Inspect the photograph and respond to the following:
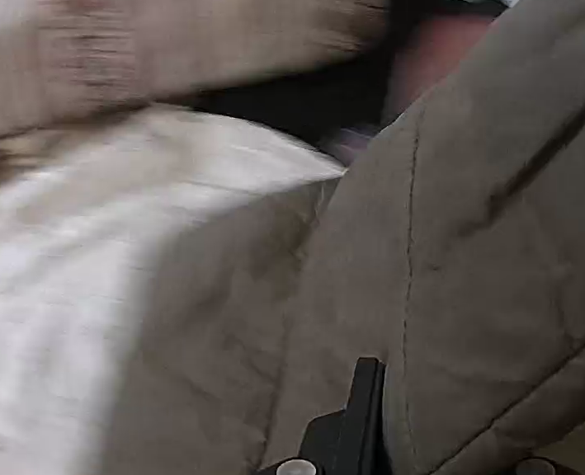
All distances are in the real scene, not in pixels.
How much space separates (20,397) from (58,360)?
0.135ft

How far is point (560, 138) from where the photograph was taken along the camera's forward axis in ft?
0.237

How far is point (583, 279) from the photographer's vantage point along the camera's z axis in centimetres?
6.0

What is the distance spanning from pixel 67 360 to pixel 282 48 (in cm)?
33.5

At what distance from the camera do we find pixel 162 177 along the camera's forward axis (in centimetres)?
48.5

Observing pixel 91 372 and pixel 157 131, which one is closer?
pixel 91 372

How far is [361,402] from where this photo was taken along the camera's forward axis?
88 mm

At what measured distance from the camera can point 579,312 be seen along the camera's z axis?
59mm

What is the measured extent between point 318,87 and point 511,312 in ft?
1.610

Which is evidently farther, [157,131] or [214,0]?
[157,131]

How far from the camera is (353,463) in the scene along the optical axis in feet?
0.242

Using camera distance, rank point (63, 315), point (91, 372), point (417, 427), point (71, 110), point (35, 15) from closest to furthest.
point (417, 427), point (91, 372), point (63, 315), point (35, 15), point (71, 110)

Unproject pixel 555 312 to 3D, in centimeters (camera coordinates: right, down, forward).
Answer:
(3.5, 1.0, 6.2)

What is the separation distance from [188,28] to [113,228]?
19.0 centimetres

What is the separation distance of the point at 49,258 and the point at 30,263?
0.74 inches

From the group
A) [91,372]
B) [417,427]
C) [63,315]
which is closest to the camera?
[417,427]

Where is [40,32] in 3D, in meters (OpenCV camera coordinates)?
(-0.252, -0.189, 0.417)

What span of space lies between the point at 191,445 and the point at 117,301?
169mm

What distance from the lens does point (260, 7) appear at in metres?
0.432

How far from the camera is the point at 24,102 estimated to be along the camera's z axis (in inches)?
17.74

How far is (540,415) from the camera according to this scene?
0.060m

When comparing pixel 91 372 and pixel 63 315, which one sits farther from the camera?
pixel 63 315

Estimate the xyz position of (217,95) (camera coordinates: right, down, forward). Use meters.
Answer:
(-0.083, -0.146, 0.515)
